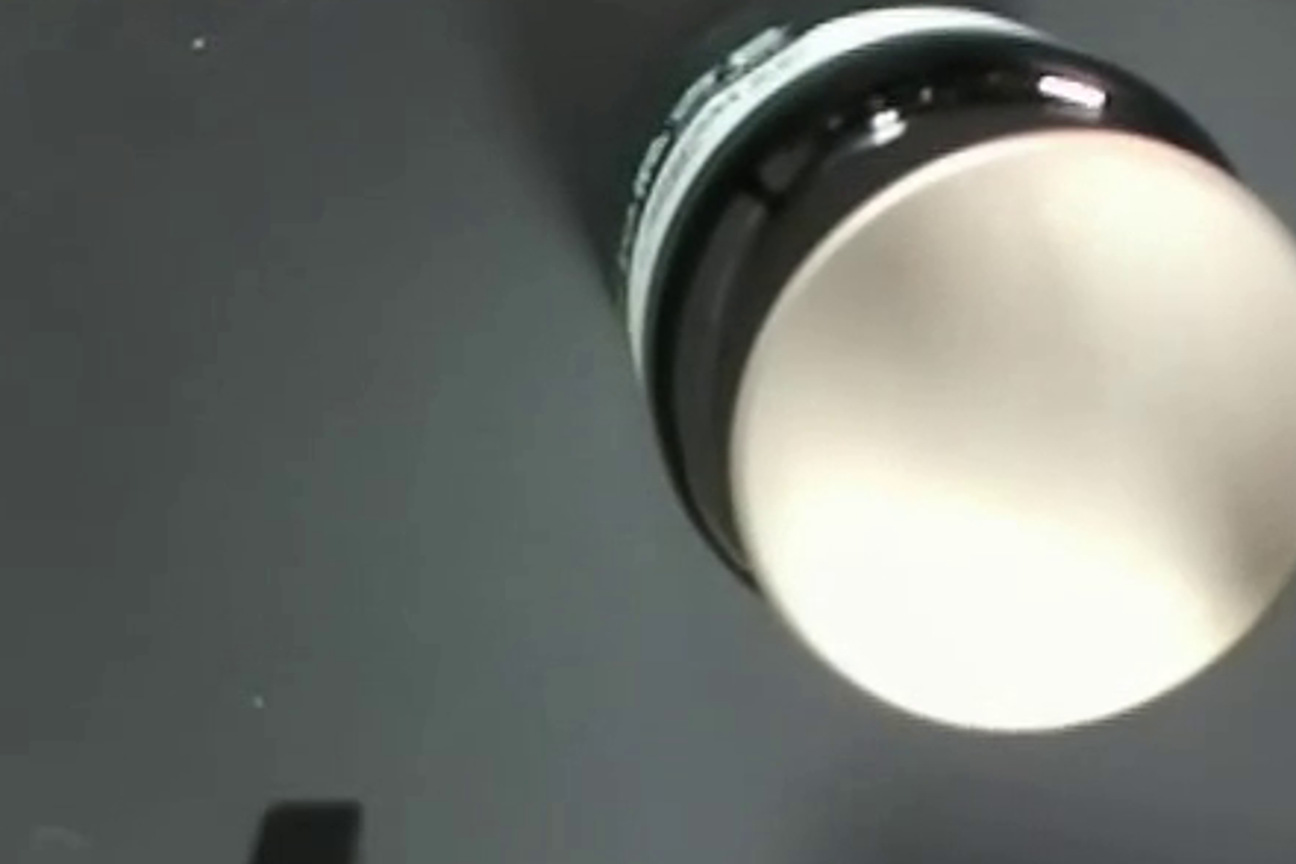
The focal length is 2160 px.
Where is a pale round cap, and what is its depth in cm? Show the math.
Pixel: (1035, 421)
Edge pixels: (817, 653), (1264, 206)
Apparent span = √((1264 - 817)² + (653 - 206)²) = 632 px
Actual span ≈ 5.3 cm
Depth = focal length · actual span / apparent span = 2160 · 5.3 / 632 = 18.1 cm
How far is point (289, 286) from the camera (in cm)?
29.8
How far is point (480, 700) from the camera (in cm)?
32.1
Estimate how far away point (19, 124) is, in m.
0.288
